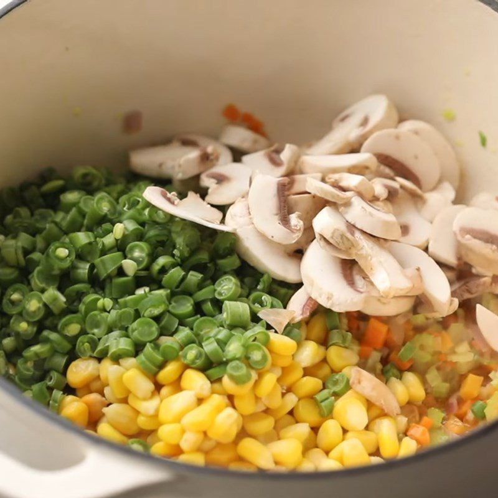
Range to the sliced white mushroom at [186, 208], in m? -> 0.337 m
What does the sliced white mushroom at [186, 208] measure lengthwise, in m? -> 0.031 m
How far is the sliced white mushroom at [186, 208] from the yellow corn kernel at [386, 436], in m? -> 0.096 m
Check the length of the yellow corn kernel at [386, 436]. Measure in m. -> 0.012 m
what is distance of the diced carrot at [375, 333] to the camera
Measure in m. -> 0.331 m
